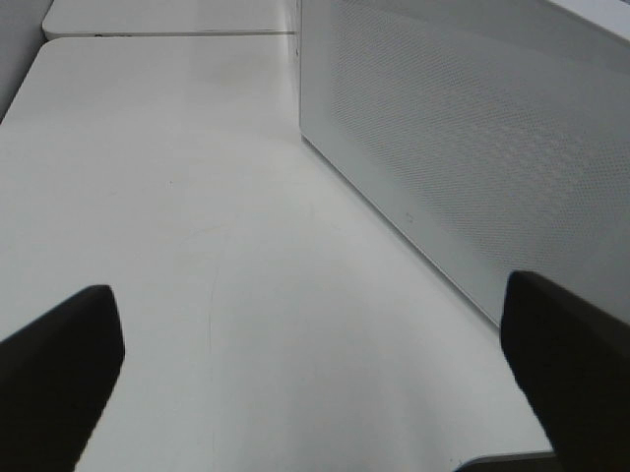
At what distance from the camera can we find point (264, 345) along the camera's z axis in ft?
1.264

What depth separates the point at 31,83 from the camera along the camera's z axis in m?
0.607

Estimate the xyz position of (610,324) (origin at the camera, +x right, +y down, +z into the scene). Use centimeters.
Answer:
(5.6, 2.1, 9.2)

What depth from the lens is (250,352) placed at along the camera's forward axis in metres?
0.381

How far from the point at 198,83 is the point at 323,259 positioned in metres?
0.312

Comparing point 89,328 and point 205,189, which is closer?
point 89,328

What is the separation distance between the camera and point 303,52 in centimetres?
46.6

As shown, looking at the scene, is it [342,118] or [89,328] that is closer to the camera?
[89,328]

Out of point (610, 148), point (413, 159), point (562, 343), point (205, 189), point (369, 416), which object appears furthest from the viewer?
point (205, 189)

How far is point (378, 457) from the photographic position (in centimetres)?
33.4

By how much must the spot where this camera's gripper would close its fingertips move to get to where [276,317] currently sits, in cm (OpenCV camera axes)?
(-3.1, 5.3, 28.2)

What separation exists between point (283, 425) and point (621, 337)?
0.980 feet

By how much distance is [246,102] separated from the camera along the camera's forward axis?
0.592 metres

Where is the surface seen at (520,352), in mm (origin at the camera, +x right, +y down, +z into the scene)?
(49, 33, 115)

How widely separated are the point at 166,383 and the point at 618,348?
33.9cm

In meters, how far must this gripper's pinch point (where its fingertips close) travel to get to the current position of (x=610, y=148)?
0.207

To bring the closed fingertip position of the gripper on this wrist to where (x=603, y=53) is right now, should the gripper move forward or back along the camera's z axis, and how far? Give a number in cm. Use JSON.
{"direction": "forward", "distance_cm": 11.0}

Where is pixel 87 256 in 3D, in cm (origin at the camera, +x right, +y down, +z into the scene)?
(-20.2, 3.7, 43.7)

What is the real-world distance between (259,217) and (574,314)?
0.390 metres

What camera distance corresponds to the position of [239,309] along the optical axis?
1.334 feet

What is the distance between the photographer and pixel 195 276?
0.426 meters

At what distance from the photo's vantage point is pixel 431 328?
39.9 cm

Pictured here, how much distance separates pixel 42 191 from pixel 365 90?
33.3 cm

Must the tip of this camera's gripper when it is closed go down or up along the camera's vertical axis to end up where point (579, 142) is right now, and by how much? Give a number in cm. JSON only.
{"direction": "up", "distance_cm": 7.0}

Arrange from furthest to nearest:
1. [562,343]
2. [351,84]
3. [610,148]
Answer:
1. [351,84]
2. [610,148]
3. [562,343]

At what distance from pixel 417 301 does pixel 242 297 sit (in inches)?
5.89
